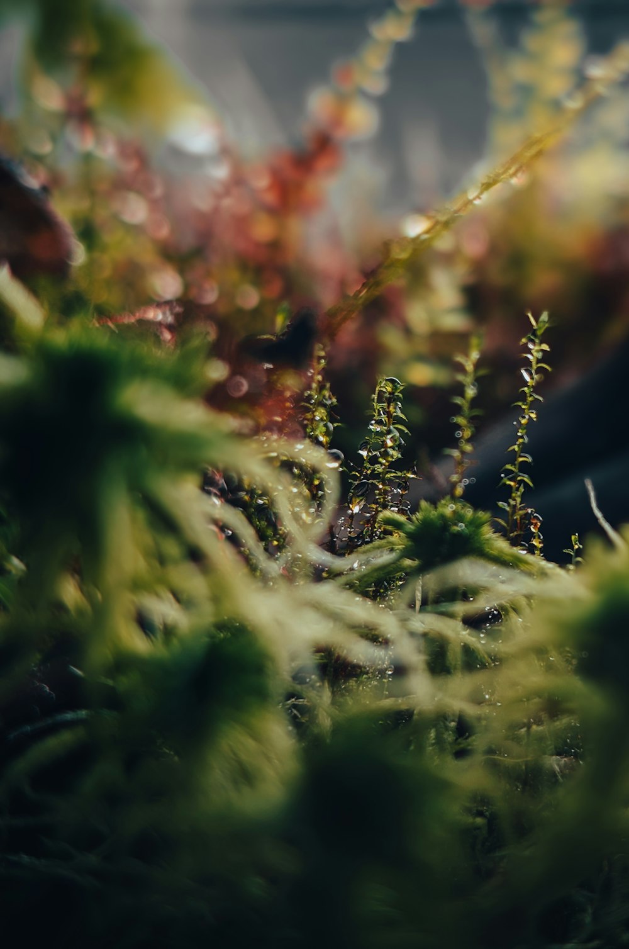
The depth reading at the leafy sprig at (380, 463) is 12.6 cm.
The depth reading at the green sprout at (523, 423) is 12.2 cm.
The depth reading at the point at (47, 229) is 14.3 cm.
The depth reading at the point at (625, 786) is 7.8 cm.
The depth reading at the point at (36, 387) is 7.8 cm.
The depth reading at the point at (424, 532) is 10.1 cm.
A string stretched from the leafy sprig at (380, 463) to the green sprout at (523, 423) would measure 1.8 cm.
